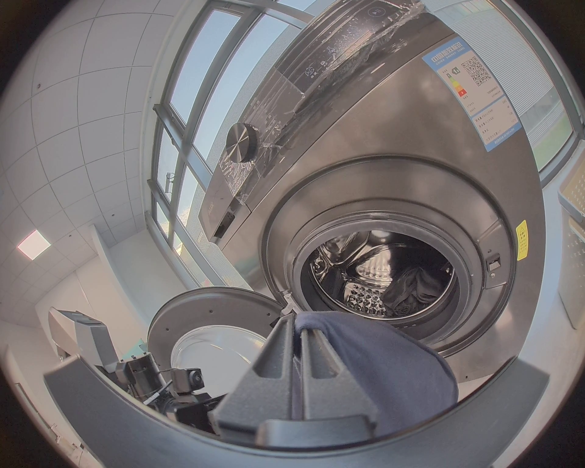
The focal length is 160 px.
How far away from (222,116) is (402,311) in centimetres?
163.7

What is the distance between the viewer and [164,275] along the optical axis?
9.748 feet

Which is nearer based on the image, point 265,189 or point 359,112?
point 359,112

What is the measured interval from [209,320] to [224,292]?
0.245 ft

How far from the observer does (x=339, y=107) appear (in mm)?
135

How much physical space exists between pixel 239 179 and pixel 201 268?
268.0cm

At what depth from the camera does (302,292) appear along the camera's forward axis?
31.9cm

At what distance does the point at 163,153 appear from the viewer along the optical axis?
174.2cm

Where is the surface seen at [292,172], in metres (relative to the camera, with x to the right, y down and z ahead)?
(0.000, -0.079, 0.200)

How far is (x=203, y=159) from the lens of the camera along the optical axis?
1.43 m

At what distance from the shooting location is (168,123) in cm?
130.7

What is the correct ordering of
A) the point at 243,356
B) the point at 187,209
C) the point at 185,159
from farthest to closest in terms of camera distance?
the point at 187,209
the point at 185,159
the point at 243,356

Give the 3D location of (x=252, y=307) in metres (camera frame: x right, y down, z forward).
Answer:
(-0.088, 0.164, 0.323)

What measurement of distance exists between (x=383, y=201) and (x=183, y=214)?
278.0 centimetres

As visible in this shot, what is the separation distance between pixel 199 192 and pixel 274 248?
1.80 metres

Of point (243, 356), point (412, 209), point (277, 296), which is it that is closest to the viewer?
point (412, 209)

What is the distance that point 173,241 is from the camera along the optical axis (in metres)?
2.98

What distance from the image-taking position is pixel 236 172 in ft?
0.80

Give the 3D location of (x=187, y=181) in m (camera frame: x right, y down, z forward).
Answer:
(-1.317, -0.649, 1.707)

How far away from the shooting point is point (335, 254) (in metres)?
0.61

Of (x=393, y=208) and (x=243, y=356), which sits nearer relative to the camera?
(x=393, y=208)

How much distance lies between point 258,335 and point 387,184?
37.9 centimetres

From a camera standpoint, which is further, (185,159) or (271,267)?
(185,159)
